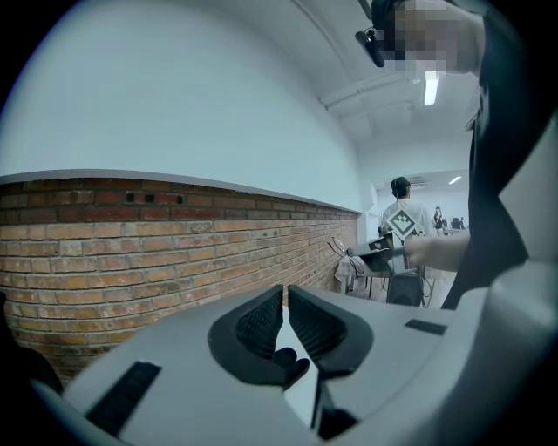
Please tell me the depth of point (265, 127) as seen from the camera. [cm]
62.3 cm
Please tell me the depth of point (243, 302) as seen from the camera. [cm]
7.9 cm
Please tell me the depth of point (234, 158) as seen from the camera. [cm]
49.3 cm
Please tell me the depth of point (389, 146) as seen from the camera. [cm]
212.8 cm
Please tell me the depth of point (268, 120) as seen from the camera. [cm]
63.9 cm
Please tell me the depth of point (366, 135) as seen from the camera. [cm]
231.0 cm
